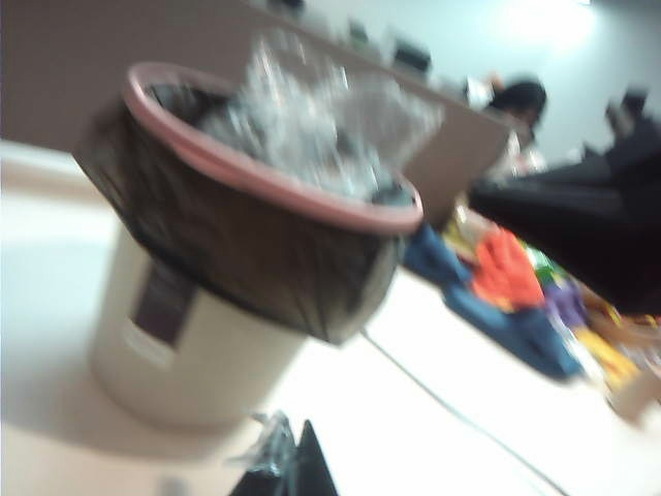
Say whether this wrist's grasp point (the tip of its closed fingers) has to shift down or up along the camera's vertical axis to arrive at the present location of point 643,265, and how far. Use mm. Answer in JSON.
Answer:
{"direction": "up", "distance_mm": 32}

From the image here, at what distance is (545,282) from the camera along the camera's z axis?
41.37 inches

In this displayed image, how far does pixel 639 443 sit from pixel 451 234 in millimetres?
519

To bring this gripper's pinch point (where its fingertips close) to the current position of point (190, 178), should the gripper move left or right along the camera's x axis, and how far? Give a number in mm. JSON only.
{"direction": "left", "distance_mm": 83}

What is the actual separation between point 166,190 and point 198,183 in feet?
0.100

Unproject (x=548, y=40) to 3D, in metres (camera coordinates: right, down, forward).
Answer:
(2.407, -2.395, 5.413)

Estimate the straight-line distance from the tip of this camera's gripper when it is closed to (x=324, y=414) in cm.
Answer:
44.2

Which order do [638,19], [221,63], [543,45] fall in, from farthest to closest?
[543,45], [638,19], [221,63]

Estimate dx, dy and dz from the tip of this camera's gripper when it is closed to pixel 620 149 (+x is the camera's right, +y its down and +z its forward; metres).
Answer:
(0.130, -0.081, 0.108)

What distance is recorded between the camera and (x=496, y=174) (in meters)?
1.086

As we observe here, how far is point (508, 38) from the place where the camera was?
17.574ft

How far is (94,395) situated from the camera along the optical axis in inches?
16.16

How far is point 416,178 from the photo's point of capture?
103.4 cm

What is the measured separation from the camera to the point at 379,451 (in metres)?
0.506

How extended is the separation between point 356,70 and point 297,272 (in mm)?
602

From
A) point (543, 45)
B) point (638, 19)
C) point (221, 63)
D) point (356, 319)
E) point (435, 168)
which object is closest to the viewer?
point (356, 319)

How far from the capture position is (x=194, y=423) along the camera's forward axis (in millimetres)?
400

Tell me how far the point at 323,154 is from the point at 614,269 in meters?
0.240

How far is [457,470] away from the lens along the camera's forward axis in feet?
1.752

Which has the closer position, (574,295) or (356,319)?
(356,319)

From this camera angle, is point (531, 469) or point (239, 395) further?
point (531, 469)

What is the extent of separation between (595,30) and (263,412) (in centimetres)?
578.2

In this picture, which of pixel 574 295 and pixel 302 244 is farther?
pixel 574 295

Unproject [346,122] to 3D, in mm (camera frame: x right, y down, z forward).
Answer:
(6, -103, 382)

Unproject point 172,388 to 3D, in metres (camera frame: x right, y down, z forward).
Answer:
(-0.134, 0.111, 0.378)

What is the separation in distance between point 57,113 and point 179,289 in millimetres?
487

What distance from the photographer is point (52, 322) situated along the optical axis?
458mm
